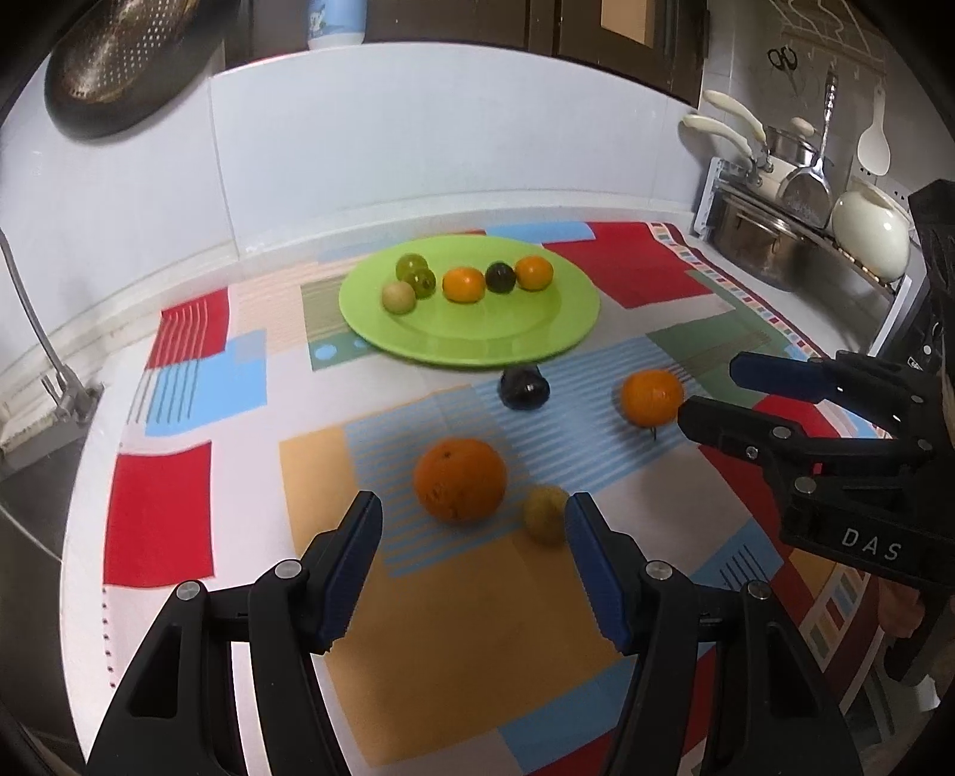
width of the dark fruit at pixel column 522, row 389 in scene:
30 mm
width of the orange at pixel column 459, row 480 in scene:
42 mm
